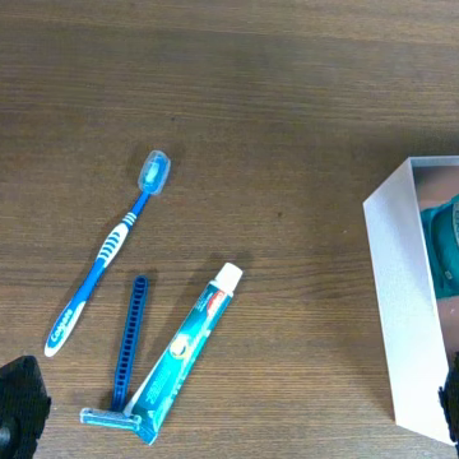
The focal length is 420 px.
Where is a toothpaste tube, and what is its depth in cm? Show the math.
Position in the image: (152, 400)
Opposite edges: (136, 431), (227, 263)
Apparent size = sqrt((227 - 136)^2 + (431 - 263)^2) = 191 px
True size ≈ 14.1 cm
Depth = focal length * true size / apparent size = 420 * 14.1 / 191 = 31.0 cm
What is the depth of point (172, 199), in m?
0.370
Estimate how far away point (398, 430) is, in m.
0.326
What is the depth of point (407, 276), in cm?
29.8
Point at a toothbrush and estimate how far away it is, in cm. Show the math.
Position in the image: (158, 163)
Opposite edges: (51, 356), (165, 155)
Apparent size = sqrt((165 - 51)^2 + (356 - 155)^2) = 231 px
True size ≈ 18.4 cm
Depth = focal length * true size / apparent size = 420 * 18.4 / 231 = 33.5 cm
